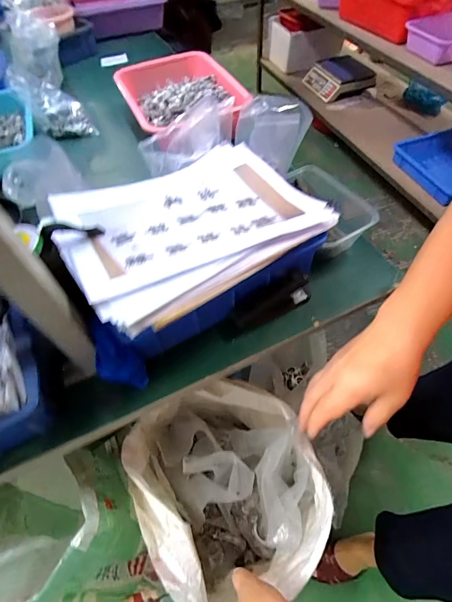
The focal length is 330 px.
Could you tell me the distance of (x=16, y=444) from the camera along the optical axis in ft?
1.213

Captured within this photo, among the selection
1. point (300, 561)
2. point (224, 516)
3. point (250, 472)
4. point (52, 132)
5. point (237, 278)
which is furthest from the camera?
point (52, 132)

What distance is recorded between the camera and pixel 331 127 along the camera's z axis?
1.574 meters

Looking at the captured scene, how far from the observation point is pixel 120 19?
39.84 inches

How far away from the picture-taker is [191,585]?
1.306 feet

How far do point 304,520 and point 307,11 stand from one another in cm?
194.5

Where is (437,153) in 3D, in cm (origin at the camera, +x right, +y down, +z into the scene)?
(86.8, -60.7, 134.0)

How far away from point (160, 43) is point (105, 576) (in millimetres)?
1574

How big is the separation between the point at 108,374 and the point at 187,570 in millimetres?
274

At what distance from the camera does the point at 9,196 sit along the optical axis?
579 millimetres

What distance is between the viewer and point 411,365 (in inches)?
11.68

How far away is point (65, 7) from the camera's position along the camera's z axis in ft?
3.344

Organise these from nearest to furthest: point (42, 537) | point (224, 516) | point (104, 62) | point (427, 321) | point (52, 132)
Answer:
point (427, 321)
point (42, 537)
point (224, 516)
point (52, 132)
point (104, 62)

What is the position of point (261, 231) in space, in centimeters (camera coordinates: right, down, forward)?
(4.3, -8.4, 39.3)

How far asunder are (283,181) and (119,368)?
33.6 centimetres

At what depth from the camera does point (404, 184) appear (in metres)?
1.415

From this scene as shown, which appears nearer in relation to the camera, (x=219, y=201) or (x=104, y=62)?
(x=219, y=201)

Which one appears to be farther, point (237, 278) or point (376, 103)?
point (376, 103)

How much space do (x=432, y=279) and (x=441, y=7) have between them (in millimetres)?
1303

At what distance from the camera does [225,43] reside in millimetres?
2199

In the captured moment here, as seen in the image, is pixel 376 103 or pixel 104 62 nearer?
pixel 104 62

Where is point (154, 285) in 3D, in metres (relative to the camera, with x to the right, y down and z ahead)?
(-0.072, -0.015, 0.325)

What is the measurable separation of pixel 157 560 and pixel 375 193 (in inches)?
65.66
